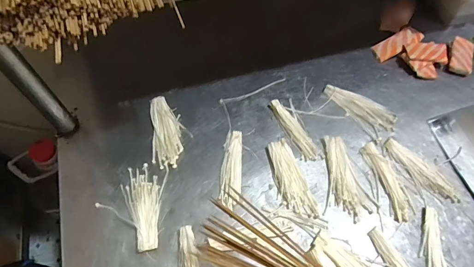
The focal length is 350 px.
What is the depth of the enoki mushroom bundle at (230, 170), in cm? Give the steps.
Edges: (235, 130), (229, 209)
Physical span ~ 14.2 cm
Span in pixels = sqrt((235 - 229)**2 + (209 - 130)**2) = 79 px
Distance from the camera = focal length * physical span / span in pixels = 350 * 14.2 / 79 = 62.9 cm
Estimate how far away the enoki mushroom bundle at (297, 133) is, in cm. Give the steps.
Edges: (271, 100), (316, 159)
Physical span ~ 14.1 cm
Span in pixels = sqrt((316 - 271)**2 + (159 - 100)**2) = 74 px
Distance from the camera = focal length * physical span / span in pixels = 350 * 14.1 / 74 = 66.7 cm
